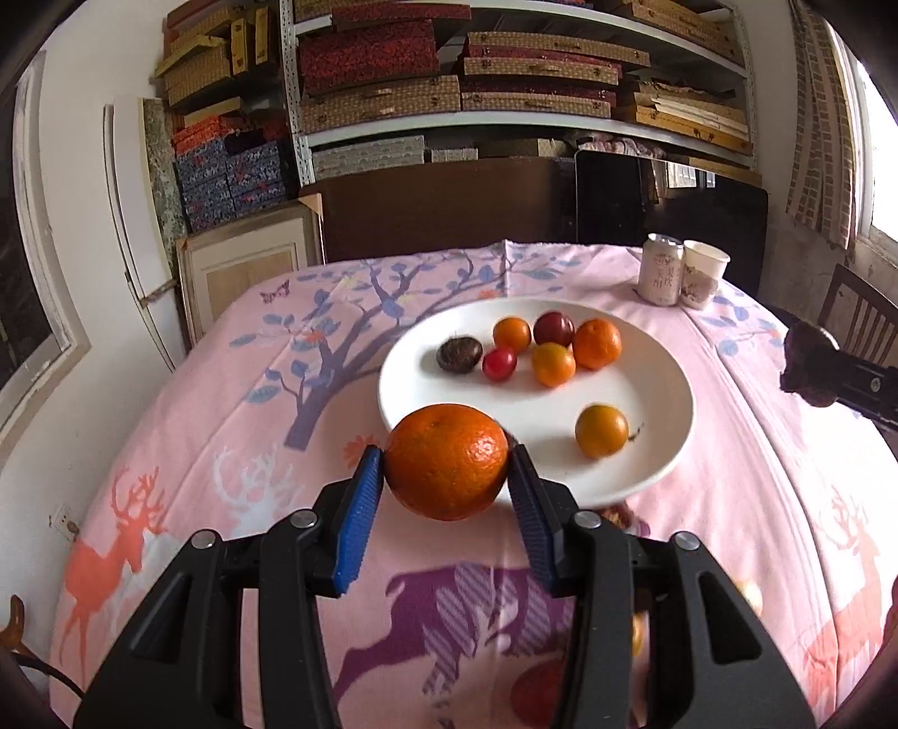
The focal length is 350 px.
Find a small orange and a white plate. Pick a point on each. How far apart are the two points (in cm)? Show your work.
Small orange: pixel (444, 454), depth ≈ 10.7 cm
White plate: pixel (646, 386), depth ≈ 26.4 cm
Offset in the image plane ≈ 17.7 cm
Depth offset = 26.4 - 10.7 = 15.7 cm
Straight-line distance = √(offset in the image plane² + depth offset²) = √(17.7² + 15.7²) = 23.7 cm
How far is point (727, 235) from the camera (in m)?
0.94
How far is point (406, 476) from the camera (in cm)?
10.7
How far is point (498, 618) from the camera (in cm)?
14.8
